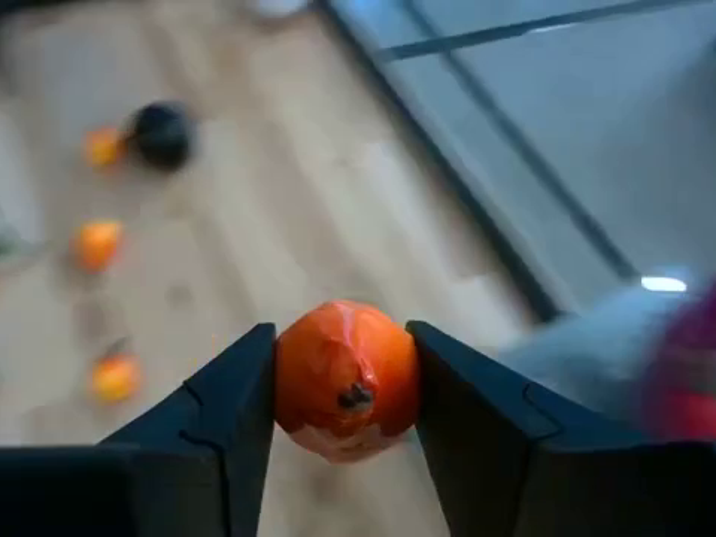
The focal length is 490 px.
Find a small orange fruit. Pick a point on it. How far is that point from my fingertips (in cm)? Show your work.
Where the fingertips would meet: at (351, 348), depth: about 10.9 cm
Small orange fruit: at (345, 379), depth: about 8.5 cm
Forward = object depth - fingertip depth = 8.5 - 10.9 = -2.4 cm
Right of the fingertips: about -0.3 cm
Down from the fingertips: about 0.1 cm
Distance = sqrt(forward^2 + right^2 + down^2) = sqrt((-2.4)^2 + (-0.3)^2 + 0.1^2) = 2.4 cm
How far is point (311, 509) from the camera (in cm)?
33.1
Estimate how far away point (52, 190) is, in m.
0.41
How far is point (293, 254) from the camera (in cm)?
42.2
